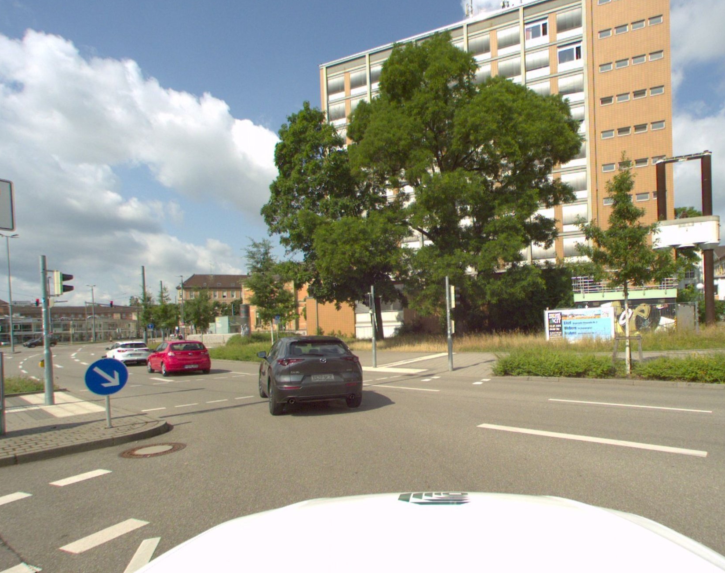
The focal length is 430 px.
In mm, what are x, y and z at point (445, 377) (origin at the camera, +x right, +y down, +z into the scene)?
(2803, 2991, 13808)

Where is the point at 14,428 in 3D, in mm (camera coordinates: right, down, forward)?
(-5574, 2320, 7709)

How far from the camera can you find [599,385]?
1007 cm

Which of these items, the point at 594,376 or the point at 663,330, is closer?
the point at 594,376

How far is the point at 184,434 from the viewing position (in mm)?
7066

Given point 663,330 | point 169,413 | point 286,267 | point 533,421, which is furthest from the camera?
point 286,267

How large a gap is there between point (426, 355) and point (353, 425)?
48.1ft

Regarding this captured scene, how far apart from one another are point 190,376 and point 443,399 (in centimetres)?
1264

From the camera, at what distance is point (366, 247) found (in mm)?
24227

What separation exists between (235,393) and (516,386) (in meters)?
7.56

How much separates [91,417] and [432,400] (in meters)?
6.48

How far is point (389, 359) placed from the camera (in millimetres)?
21197

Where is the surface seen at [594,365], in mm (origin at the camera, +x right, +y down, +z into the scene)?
(6530, 2158, 11011)

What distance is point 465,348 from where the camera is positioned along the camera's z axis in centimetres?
2251

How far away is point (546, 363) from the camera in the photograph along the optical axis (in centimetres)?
1199

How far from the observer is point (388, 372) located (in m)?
16.3

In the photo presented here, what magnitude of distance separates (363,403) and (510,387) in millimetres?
4692

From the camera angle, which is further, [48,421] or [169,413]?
[169,413]

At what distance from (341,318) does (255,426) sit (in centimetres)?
3863

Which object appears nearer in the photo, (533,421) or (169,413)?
(533,421)

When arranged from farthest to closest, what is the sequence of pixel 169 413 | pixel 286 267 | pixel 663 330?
pixel 286 267
pixel 663 330
pixel 169 413

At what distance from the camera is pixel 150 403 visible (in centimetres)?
1083

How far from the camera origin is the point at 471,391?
405 inches
